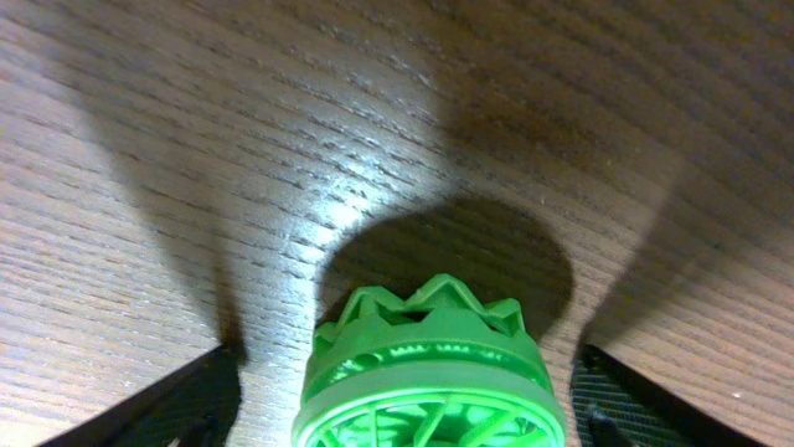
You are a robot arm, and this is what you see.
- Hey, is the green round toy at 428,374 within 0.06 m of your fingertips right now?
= Yep
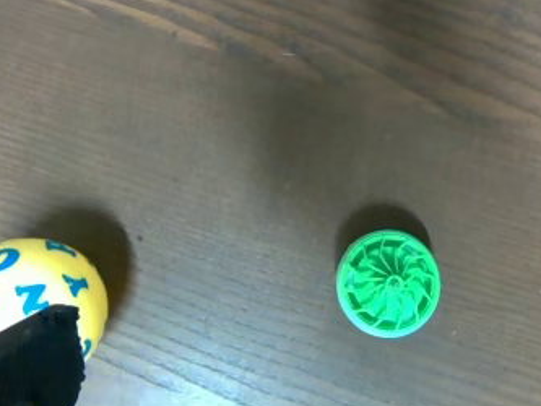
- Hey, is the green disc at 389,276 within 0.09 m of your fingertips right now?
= Nope
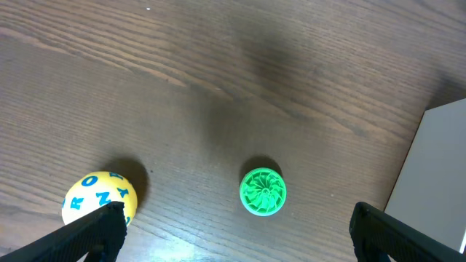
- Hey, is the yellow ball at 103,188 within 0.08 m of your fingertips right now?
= Nope
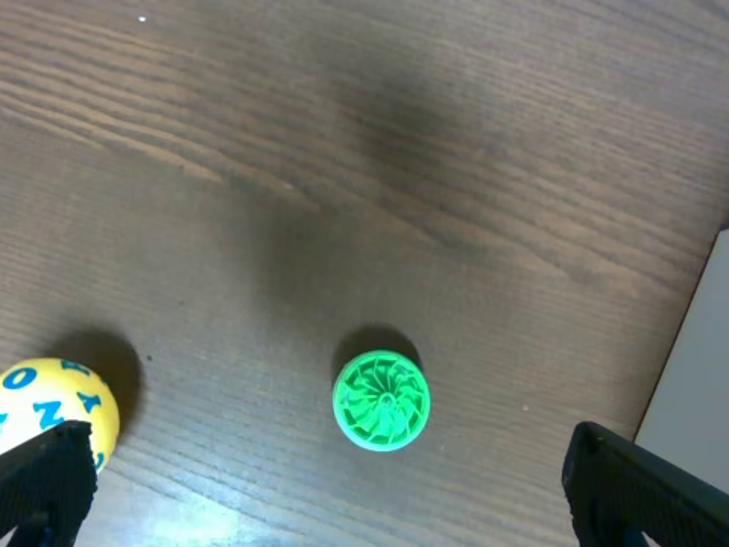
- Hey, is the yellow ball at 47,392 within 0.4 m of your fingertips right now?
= Yep
